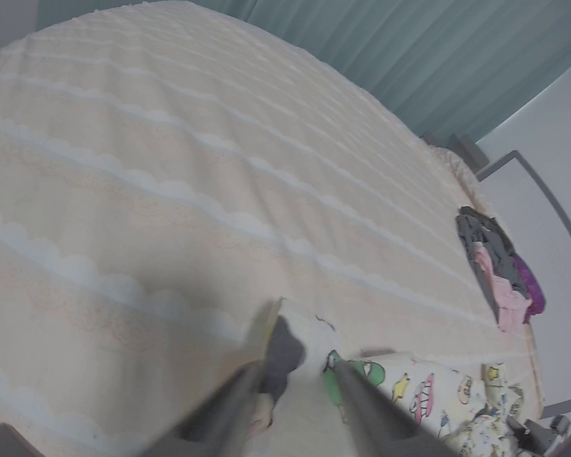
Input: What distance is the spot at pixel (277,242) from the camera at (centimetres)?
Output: Approx. 16.7 centimetres
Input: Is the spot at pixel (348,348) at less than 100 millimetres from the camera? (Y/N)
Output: N
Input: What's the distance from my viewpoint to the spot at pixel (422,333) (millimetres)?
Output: Approx. 190 millimetres
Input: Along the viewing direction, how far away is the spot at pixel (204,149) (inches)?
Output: Approx. 7.3 inches
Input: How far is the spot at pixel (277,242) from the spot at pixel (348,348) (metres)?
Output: Approx. 0.098 metres
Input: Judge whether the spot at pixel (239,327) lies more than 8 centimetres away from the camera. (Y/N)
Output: Y
